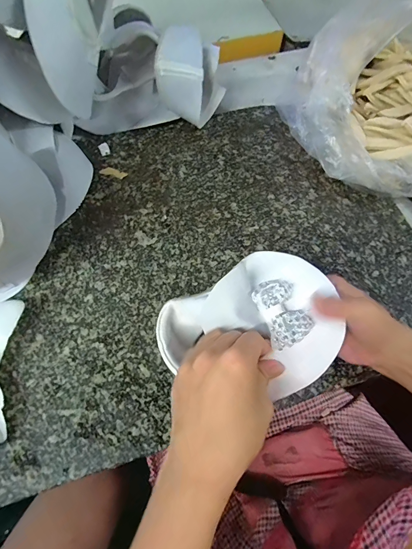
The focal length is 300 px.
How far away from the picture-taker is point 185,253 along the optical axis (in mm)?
341

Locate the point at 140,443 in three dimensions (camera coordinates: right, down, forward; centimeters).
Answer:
(-5.8, 14.9, 26.6)

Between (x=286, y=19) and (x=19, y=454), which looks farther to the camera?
(x=286, y=19)

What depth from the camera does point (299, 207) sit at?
1.215 ft

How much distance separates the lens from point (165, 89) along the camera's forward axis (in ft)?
1.188

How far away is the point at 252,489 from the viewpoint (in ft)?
1.206

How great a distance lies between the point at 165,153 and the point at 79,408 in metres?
0.311

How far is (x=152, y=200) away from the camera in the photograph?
0.367m

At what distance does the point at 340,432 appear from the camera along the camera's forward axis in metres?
0.370

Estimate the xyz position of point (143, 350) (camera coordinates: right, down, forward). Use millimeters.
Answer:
(-62, 75, 298)

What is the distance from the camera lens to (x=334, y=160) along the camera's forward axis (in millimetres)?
328

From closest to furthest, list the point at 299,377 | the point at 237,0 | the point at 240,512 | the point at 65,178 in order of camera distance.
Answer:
the point at 299,377 → the point at 65,178 → the point at 240,512 → the point at 237,0

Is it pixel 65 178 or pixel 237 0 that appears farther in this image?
pixel 237 0

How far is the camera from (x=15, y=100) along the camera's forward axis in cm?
28.0

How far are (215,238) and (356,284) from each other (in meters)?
0.165

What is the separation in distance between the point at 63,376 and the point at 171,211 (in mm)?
210

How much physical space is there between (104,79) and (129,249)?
0.855 feet

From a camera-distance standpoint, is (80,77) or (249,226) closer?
(80,77)

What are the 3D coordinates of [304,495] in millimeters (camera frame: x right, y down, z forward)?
(109, 246, 335)

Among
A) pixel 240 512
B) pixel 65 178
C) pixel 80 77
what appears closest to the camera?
pixel 80 77

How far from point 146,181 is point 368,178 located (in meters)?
0.261

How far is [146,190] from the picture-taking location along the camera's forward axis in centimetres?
37.2

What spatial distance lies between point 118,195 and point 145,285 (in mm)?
124
